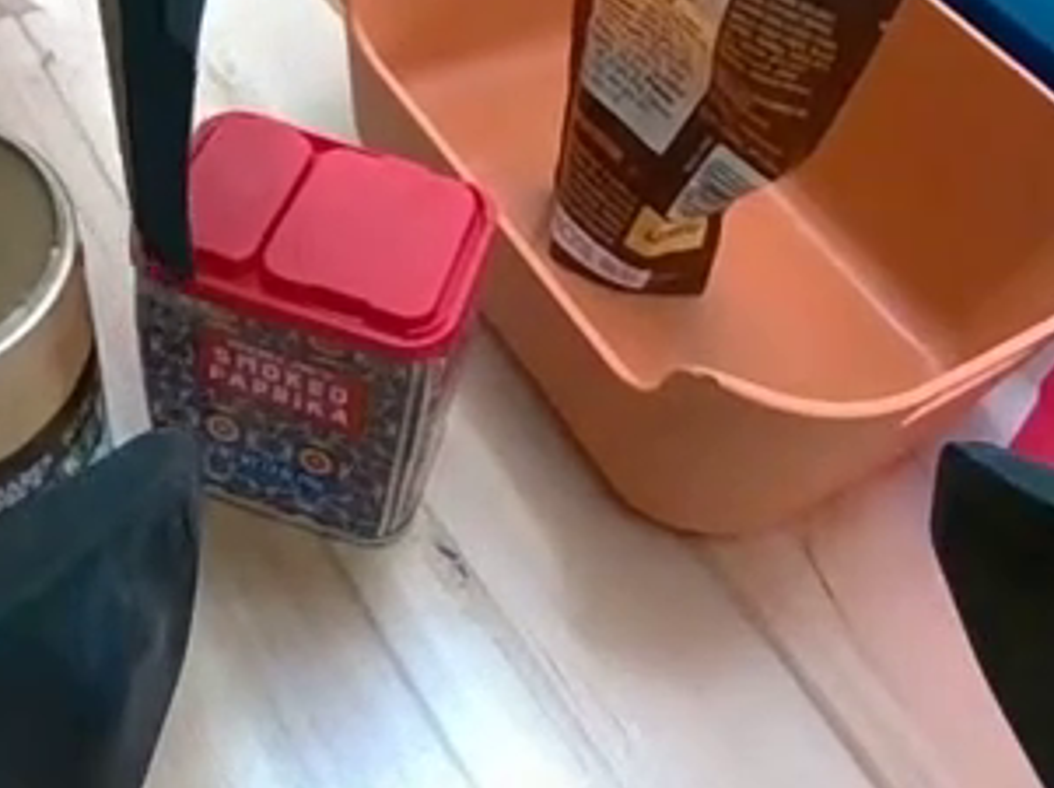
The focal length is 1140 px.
Prompt: Where, right or left, would the dark brown pouch be in a left-right mirrored copy of the picture? Format: JSON
Response: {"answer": "left"}

Prompt: Sweeping your eyes across from the left edge, would the orange bin @ x=877, y=351 be seen after or before the midpoint? Format: JSON
Response: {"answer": "after"}

Prompt: If the red tin @ x=313, y=323 were pushed sideways toward the image's middle, would it go left or right? Format: JSON
Response: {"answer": "right"}

